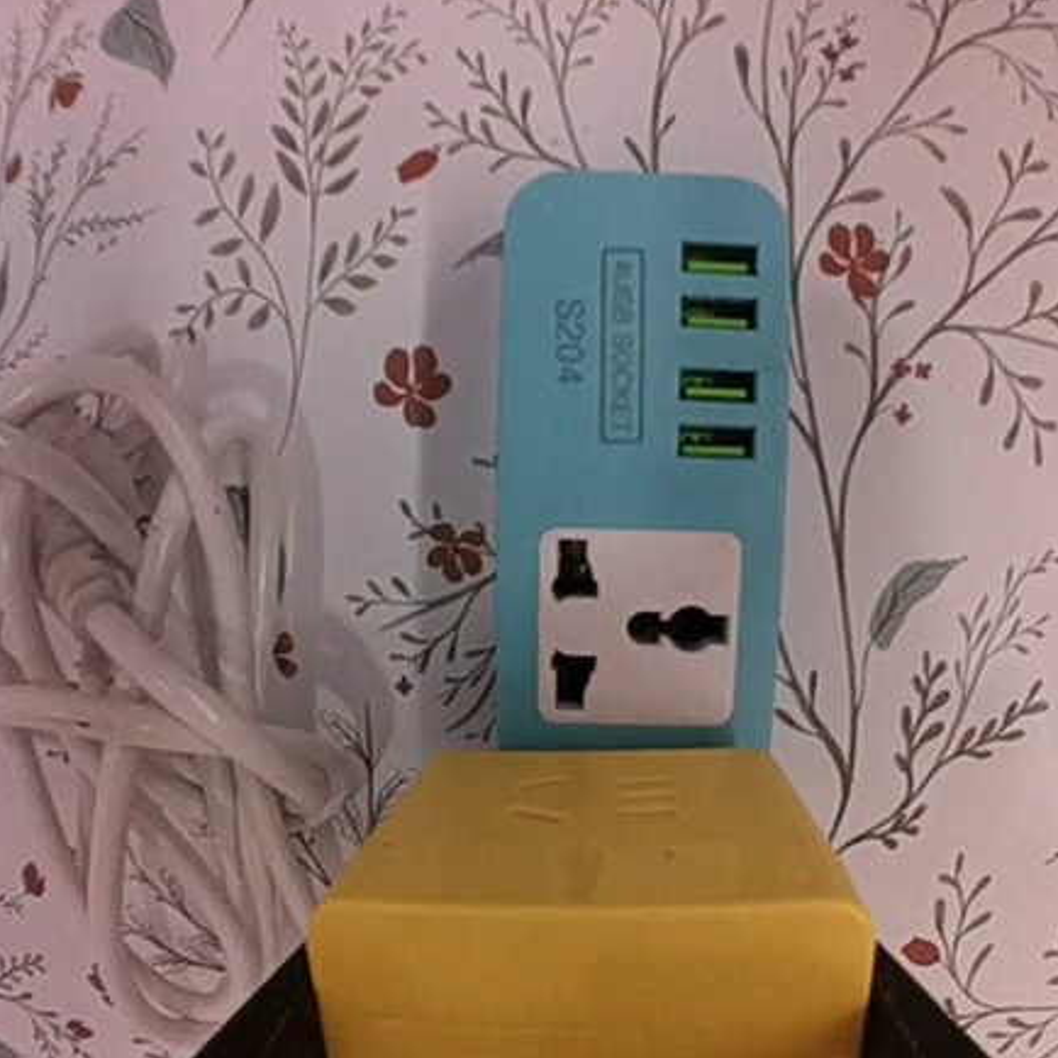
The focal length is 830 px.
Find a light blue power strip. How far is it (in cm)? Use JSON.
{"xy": [642, 371], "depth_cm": 13.5}
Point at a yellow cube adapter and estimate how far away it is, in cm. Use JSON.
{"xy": [583, 951], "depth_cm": 7.6}
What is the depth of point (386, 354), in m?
0.17
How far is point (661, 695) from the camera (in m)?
0.14
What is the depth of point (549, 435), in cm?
13.7
